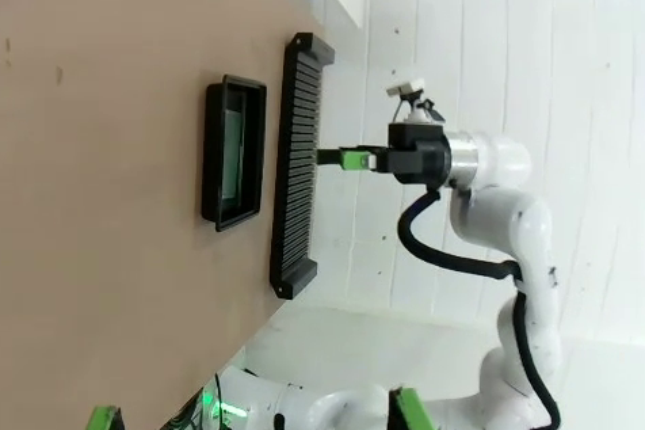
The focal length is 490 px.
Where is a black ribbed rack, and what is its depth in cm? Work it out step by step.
Location: (309, 53)
Edges: (289, 299), (311, 34)
Size in pixels = √((311 - 289)² + (299 - 34)²) = 266 px
Real size ≈ 46.6 cm
Depth = focal length · real size / size in pixels = 490 · 46.6 / 266 = 85.8 cm
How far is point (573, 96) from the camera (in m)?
1.642
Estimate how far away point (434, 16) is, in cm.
176.1
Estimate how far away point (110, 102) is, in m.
0.394
